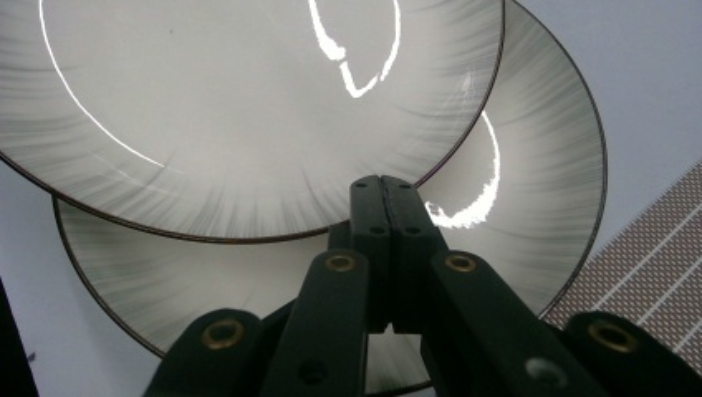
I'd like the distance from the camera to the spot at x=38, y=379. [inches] 4.6 in
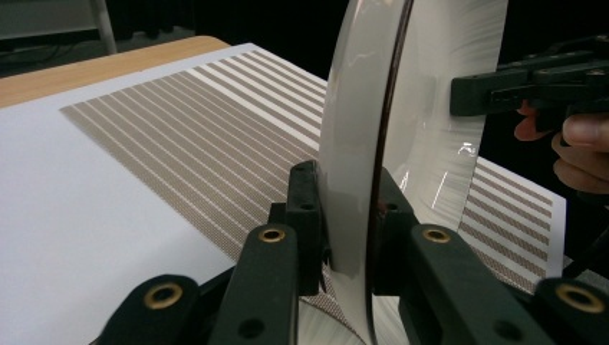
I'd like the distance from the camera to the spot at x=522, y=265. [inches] 10.6 in
